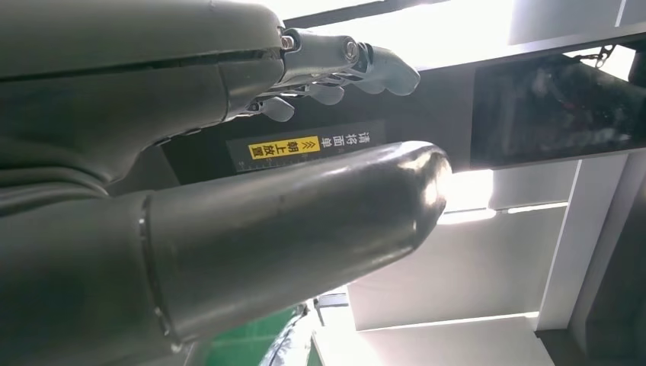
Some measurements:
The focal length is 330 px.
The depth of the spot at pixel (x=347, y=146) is 0.39 m.
